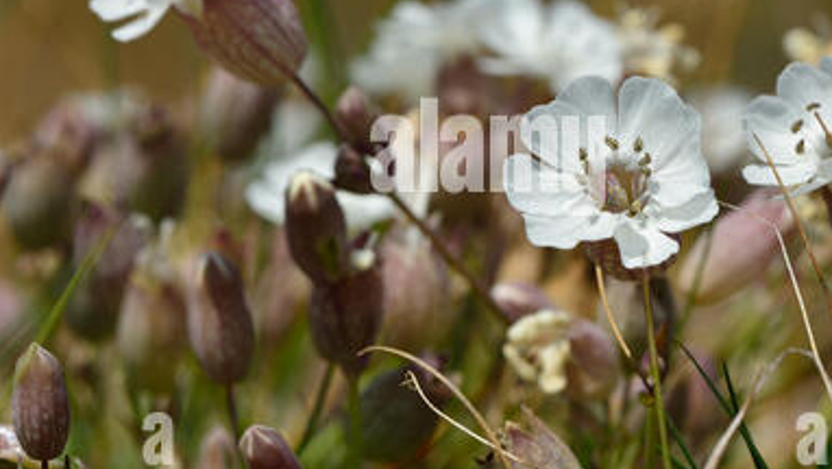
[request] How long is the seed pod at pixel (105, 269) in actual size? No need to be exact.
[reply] 2 cm.
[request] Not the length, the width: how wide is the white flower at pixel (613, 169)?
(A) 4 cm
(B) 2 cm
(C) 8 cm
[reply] B
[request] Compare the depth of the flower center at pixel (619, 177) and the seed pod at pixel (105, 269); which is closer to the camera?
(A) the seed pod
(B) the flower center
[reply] B
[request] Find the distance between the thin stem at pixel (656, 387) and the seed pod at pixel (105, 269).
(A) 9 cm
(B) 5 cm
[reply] A
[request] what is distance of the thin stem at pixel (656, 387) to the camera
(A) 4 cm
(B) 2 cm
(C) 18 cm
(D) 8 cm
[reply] C
